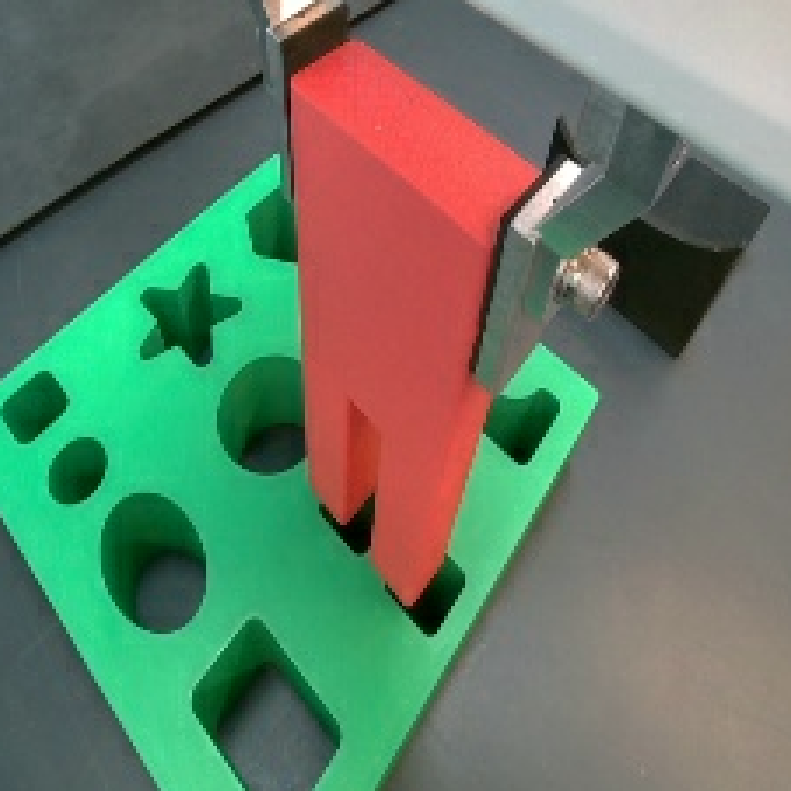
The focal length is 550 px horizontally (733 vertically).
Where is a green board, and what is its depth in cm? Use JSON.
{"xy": [127, 439], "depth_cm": 26.1}
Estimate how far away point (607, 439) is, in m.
0.324
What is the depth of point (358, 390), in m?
0.173
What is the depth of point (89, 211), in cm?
40.3
